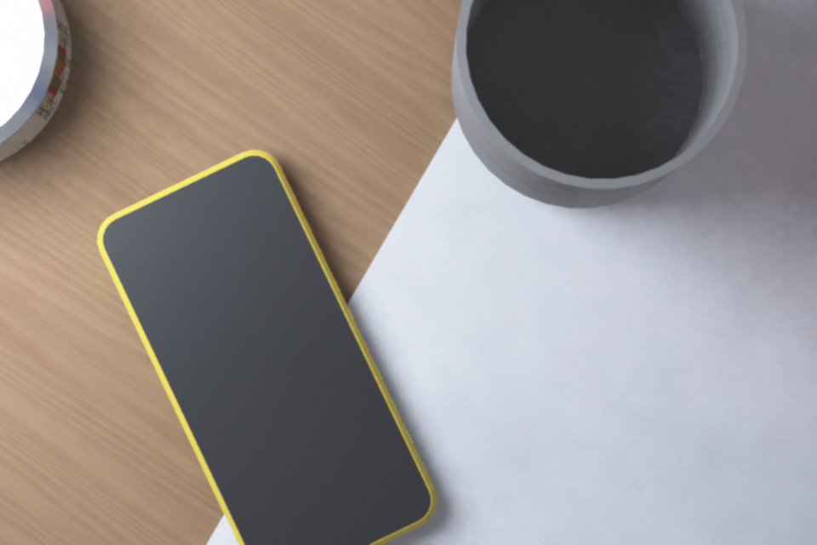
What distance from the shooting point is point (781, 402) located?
692 millimetres

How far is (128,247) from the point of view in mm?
686

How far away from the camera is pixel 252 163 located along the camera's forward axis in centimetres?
68.8

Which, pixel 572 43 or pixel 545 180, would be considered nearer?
pixel 545 180

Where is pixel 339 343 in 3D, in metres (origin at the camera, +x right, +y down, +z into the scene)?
(-0.024, 0.025, 0.685)

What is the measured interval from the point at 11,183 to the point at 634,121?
22.1 centimetres

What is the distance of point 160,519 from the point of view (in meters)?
0.692

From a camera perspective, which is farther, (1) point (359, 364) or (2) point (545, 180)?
(1) point (359, 364)

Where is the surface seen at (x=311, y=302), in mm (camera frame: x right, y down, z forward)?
(-34, 10, 685)

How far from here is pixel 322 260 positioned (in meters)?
0.687

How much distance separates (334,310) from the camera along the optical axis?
2.248ft

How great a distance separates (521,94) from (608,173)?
0.136ft

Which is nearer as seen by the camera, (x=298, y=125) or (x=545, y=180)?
(x=545, y=180)

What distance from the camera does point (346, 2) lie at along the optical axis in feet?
2.297

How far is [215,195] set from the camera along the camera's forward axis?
68.7 centimetres

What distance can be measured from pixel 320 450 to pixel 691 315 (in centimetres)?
13.8

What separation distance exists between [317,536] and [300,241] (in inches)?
4.02

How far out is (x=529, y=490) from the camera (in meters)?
0.691

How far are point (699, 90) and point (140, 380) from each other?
0.725 ft

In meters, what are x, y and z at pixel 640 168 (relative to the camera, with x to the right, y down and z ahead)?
(0.081, -0.037, 0.691)

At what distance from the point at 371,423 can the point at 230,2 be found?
0.157 meters
